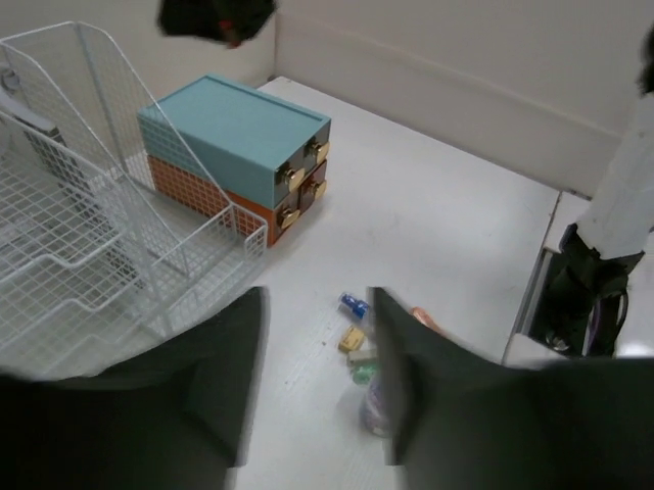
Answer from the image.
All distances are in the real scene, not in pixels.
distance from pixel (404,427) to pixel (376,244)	22.3 in.
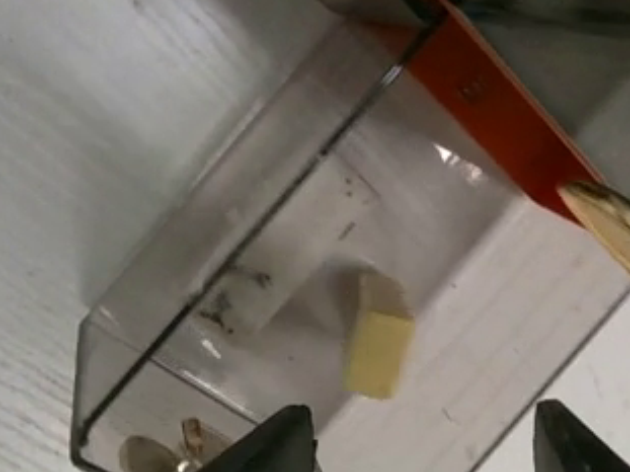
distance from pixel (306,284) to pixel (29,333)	2.8 in.
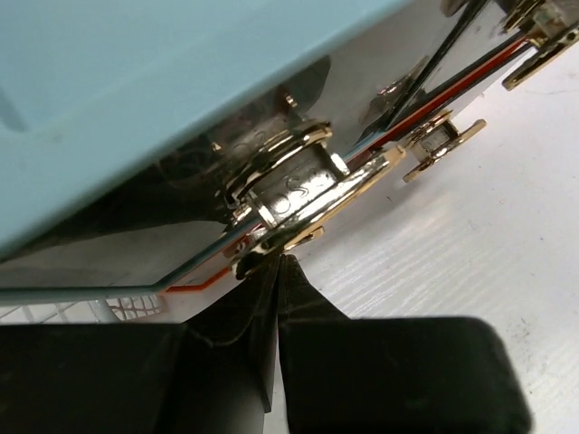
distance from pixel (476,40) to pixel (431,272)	4.8 in.
